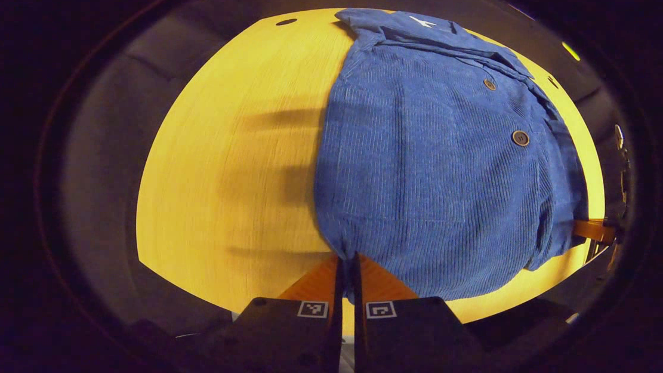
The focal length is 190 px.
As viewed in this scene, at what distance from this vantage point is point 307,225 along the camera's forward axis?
157 millimetres

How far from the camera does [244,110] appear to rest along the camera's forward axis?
0.642 feet

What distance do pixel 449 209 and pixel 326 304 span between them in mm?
126

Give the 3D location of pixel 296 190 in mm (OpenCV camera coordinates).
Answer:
(-30, 3, 164)

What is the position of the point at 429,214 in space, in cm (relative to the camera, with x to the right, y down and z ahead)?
(7.8, 2.5, 13.7)

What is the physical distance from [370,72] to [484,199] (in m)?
0.187

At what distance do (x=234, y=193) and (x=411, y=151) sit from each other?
172mm

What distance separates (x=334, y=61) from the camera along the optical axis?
7.68 inches

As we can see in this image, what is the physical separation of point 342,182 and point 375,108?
0.088 meters

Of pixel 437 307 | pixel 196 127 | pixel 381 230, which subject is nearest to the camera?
pixel 437 307

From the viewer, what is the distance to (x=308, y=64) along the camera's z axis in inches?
7.88

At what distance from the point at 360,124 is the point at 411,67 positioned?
114 millimetres

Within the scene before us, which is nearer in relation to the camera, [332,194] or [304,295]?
[304,295]

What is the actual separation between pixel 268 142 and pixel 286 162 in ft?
0.111

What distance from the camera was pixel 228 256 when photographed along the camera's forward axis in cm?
16.3

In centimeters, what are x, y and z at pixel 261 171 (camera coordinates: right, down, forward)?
(-6.7, -1.6, 17.3)

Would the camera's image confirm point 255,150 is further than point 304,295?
Yes

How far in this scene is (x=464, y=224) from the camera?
0.427 ft

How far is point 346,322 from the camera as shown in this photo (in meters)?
0.138

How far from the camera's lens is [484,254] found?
4.60 inches

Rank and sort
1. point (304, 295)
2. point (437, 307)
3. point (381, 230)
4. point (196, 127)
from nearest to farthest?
1. point (437, 307)
2. point (304, 295)
3. point (381, 230)
4. point (196, 127)

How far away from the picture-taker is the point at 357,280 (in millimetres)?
102

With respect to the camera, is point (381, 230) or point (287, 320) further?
point (381, 230)
